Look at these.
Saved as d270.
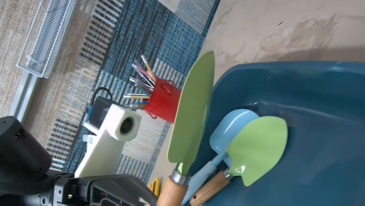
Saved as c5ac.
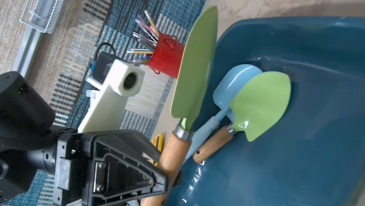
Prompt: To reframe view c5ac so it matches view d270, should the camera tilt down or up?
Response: up

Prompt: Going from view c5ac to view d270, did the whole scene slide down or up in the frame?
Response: down

